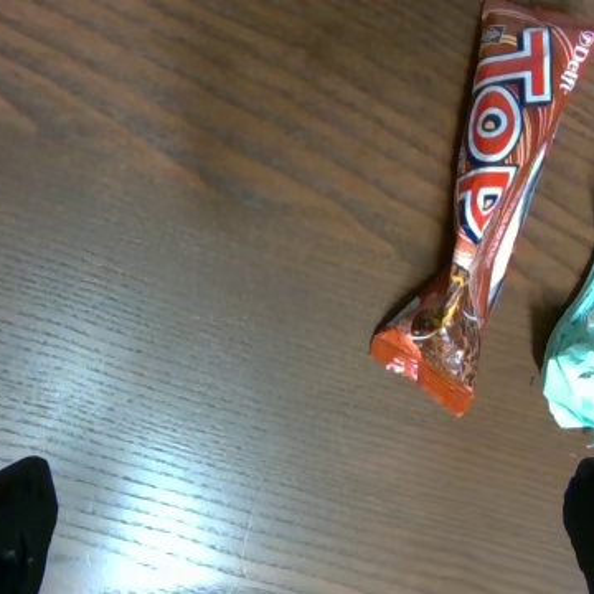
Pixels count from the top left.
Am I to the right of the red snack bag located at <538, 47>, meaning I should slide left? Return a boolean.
false

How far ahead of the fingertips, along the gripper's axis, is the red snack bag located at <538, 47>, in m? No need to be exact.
0.16 m

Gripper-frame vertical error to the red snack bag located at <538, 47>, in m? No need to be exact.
up 0.07 m

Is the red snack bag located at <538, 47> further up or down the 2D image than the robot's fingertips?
up

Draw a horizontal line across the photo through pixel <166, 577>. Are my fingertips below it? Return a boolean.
false

